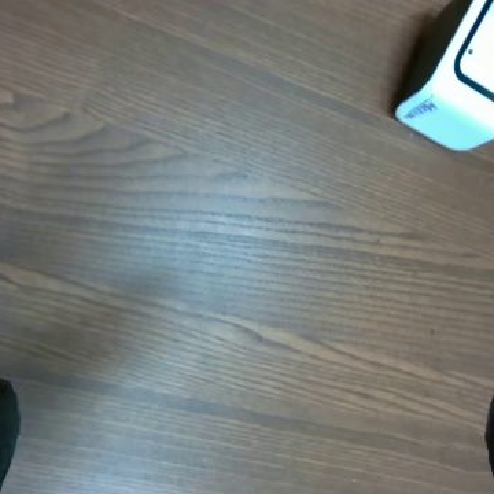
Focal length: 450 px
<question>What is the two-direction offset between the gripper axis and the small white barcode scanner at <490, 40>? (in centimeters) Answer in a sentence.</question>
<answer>The alignment correction needed for the small white barcode scanner at <490, 40> in gripper coordinates is 19.9 cm right and 6.6 cm up.</answer>
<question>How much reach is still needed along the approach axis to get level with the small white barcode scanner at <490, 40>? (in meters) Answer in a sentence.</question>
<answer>The forward distance from the fingertips along the gripper's pointing direction to the small white barcode scanner at <490, 40> is 0.331 m.</answer>
